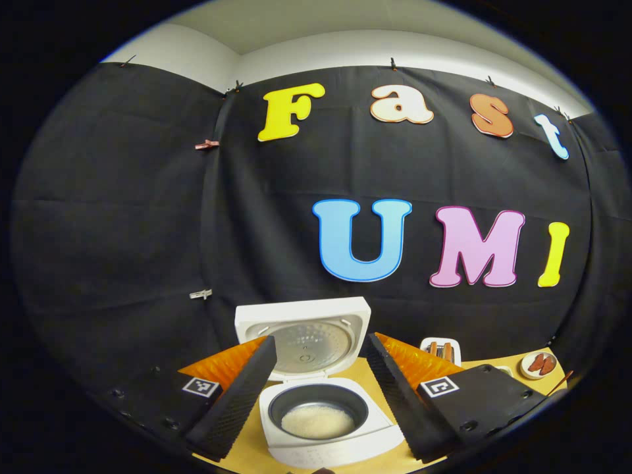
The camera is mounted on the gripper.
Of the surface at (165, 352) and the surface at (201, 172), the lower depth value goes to the surface at (165, 352).
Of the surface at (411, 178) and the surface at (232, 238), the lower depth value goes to the surface at (411, 178).
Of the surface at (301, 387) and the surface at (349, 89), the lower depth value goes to the surface at (301, 387).
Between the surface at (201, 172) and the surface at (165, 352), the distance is 87.8 cm.
